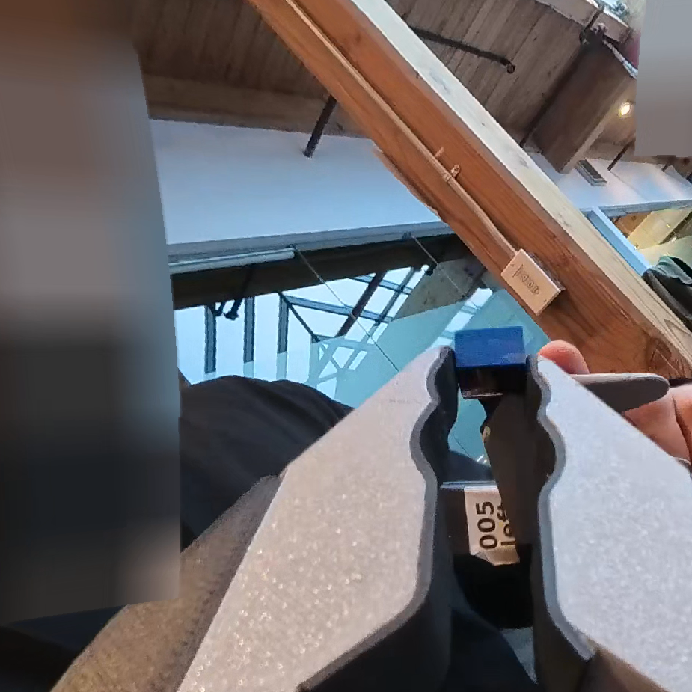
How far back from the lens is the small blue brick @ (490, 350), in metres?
0.135

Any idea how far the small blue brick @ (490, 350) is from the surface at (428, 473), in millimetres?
49

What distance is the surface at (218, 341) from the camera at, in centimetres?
386.5

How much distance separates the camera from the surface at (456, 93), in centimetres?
138.3

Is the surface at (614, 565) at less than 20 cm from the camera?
yep

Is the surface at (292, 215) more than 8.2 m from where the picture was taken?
nope

